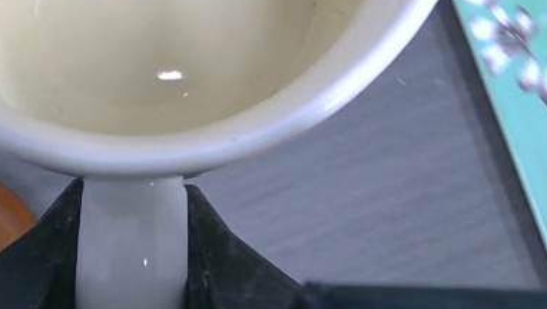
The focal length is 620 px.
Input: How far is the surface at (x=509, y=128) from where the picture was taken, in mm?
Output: 370 millimeters
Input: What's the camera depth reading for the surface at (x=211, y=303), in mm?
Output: 79 millimeters
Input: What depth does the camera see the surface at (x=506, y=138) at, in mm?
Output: 367 millimeters
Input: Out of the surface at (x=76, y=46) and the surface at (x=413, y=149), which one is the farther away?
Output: the surface at (x=413, y=149)
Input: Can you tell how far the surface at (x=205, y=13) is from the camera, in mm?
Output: 123 millimeters
